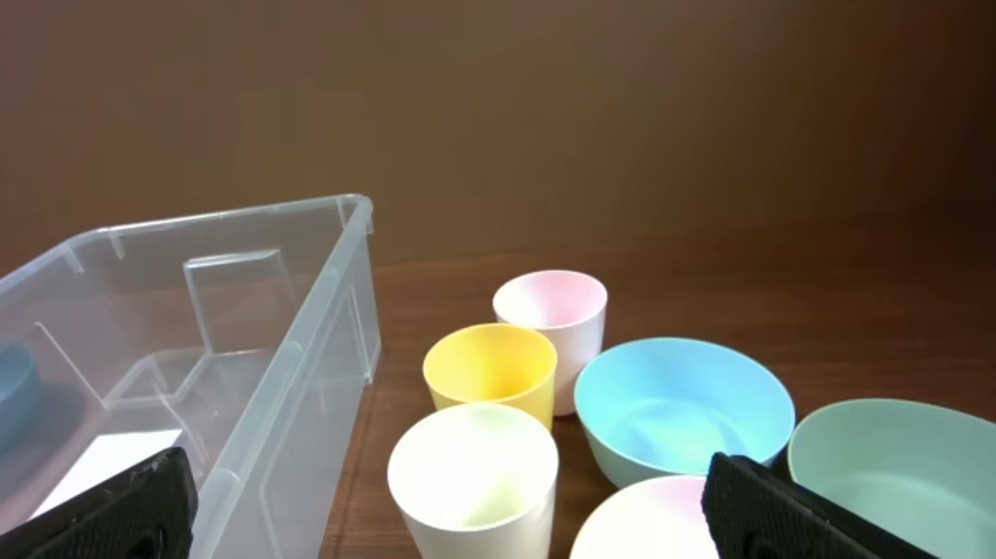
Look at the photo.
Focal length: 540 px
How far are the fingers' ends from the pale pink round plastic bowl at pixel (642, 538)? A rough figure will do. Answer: 21 centimetres
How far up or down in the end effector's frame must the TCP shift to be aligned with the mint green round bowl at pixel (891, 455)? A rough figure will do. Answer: 14 centimetres down
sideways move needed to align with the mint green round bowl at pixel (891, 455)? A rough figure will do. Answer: 23 centimetres to the right
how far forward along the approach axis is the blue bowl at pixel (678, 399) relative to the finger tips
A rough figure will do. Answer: 23 centimetres
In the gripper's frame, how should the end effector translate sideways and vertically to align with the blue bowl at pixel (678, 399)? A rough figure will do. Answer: 14 centimetres to the right / 15 centimetres down
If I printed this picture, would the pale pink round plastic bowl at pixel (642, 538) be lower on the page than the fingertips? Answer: yes
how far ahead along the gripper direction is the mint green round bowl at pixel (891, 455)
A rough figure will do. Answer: 15 centimetres
